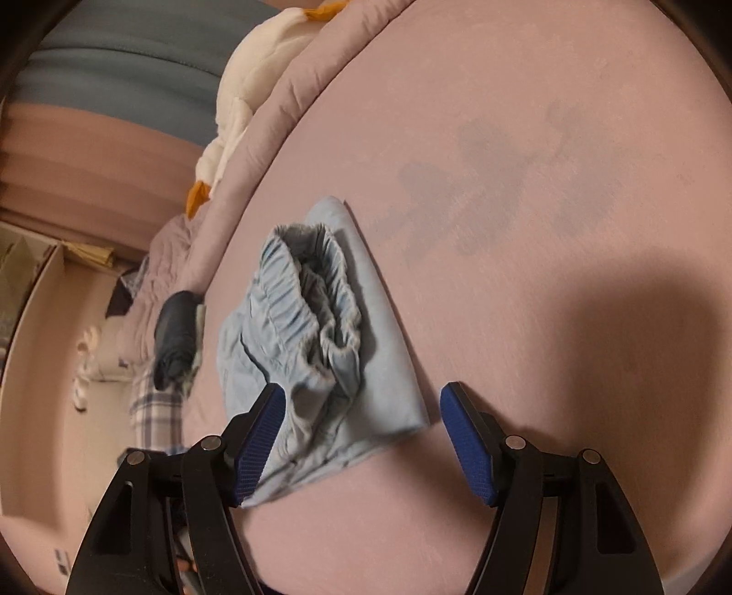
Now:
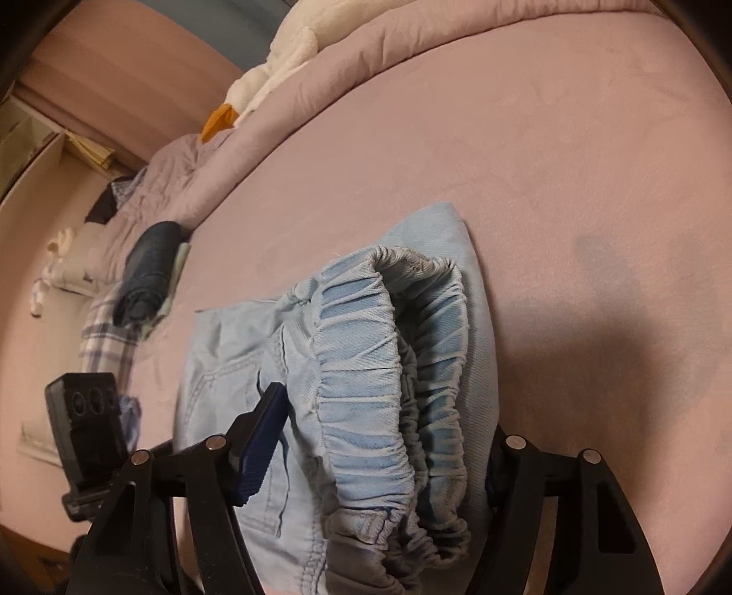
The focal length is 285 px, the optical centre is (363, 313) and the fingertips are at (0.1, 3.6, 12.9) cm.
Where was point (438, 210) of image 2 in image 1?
[324, 202]
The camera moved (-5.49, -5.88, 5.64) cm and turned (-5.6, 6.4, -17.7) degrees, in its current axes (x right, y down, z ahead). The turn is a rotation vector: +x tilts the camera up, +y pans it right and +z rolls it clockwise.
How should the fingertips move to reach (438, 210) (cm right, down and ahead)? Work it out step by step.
Same point in image 1: (324, 202)
Lens distortion: small
With the camera's turn undone = (324, 202) rotated by (5.6, -6.4, 17.7) degrees = (332, 155)
Disparity in x = 332 - 438 = -106 px
Pixels from centre = 332 - 363 = -31 px
Depth = (focal length * move right - pixels from centre * move ahead) / disparity = (285 * (-5.49) - (-31) * 5.64) / (-106) = (-1564.65 - (-174.84)) / (-106) = -1389.81 / (-106) = 13.1 cm
Right of the camera: about 3.7 cm
Down from the camera: about -5.1 cm
From the fingertips = (right, down, depth) - fingertips = (3.7, -5.1, 13.1) - (0.1, 3.6, 12.9) = (3.6, -8.7, 0.2) cm
Between the fingers? no
